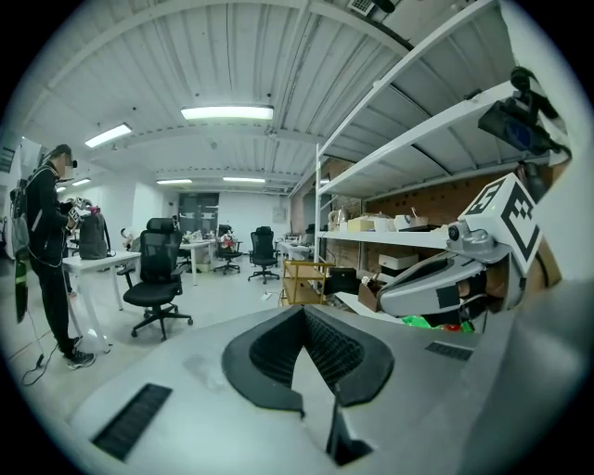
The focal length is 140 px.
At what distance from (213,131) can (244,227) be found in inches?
142.74

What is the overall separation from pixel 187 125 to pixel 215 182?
2553 mm

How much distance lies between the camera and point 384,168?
2.337ft

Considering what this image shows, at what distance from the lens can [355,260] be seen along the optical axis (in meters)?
1.77

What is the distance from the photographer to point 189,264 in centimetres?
323.0

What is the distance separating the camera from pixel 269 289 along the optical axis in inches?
92.51

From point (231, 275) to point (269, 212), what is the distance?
3.01 meters

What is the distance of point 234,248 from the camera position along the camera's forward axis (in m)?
3.38

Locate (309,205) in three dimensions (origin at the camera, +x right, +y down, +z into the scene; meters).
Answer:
(0.145, -0.529, 2.327)

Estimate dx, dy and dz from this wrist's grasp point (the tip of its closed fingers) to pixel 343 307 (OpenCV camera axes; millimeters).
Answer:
(363, 558, 1007)

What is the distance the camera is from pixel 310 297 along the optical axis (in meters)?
1.21

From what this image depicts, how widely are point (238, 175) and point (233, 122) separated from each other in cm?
204.4

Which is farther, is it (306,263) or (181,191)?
(181,191)

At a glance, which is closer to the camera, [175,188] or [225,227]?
[225,227]

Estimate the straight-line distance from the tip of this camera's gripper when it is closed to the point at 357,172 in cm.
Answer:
85.1

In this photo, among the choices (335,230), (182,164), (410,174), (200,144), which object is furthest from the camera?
(182,164)

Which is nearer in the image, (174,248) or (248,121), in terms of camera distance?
(174,248)

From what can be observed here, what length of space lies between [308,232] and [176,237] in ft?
6.43

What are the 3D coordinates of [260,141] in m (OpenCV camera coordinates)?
(-0.841, -1.986, 2.538)

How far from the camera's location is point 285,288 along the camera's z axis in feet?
4.59

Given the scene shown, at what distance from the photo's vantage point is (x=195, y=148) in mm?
2421

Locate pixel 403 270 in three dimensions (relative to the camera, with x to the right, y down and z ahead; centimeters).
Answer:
(72.6, 23.8, 85.9)

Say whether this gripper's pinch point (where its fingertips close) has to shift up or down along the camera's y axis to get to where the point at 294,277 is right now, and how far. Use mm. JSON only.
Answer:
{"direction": "down", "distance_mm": 256}

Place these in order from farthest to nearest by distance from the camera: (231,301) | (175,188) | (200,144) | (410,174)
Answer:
(175,188), (200,144), (231,301), (410,174)

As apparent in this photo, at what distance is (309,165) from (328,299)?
3.57 meters

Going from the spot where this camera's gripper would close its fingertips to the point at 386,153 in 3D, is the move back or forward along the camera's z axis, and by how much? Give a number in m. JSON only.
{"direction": "forward", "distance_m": 0.414}

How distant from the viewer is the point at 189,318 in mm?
1162
